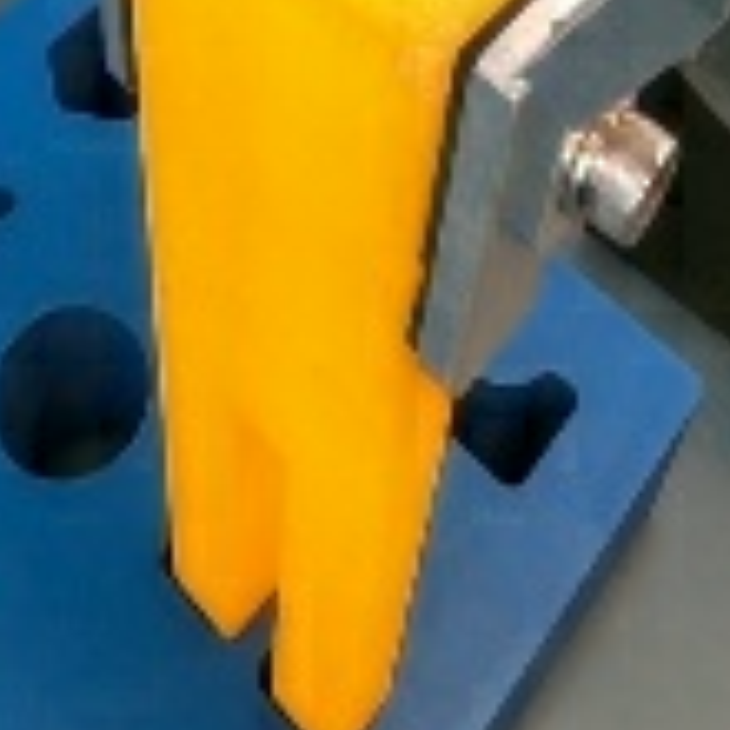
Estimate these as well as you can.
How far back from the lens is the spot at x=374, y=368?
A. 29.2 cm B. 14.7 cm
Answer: B
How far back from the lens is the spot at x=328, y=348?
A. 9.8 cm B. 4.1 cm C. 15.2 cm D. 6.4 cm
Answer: C
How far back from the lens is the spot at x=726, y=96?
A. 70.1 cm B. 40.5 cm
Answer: B
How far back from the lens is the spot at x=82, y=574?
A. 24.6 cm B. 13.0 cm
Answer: A
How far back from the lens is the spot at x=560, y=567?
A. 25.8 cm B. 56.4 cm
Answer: A
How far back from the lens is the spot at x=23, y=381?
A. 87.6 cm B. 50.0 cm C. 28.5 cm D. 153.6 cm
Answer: C
